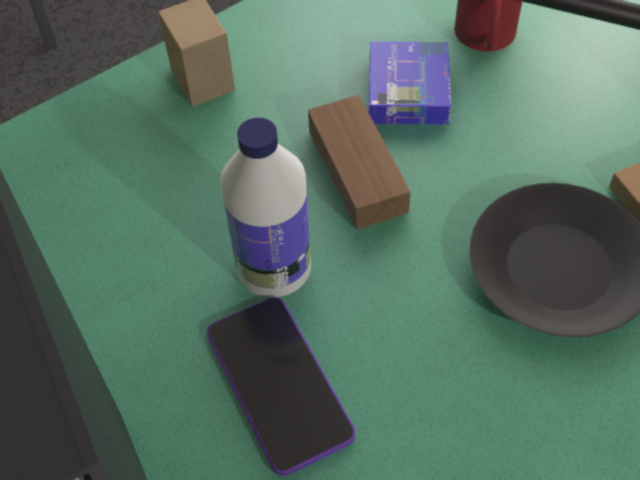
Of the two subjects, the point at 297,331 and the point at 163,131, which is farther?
the point at 163,131

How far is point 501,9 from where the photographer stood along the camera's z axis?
0.916m

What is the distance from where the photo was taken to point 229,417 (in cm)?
76.7

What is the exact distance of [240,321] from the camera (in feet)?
2.652

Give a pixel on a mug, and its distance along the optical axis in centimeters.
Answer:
[485,23], 96.3 centimeters

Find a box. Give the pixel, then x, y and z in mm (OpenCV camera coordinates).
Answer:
[197,50], at (-118, -183, 907)

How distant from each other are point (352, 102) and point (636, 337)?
0.342m

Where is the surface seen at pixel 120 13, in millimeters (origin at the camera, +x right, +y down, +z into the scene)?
(-488, -555, 2299)

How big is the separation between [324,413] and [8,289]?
419 millimetres

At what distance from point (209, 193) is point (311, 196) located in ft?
0.321

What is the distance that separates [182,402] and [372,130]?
312 millimetres

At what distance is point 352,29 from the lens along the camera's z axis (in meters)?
1.020

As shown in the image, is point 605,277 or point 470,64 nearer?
point 605,277

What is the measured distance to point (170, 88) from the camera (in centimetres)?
97.8

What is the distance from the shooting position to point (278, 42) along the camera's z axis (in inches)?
39.83

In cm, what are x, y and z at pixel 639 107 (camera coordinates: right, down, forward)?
(32.1, -13.3, 94.4)

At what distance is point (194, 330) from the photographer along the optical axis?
814 mm

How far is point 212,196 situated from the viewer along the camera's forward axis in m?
0.896

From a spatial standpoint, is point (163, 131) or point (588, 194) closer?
point (588, 194)
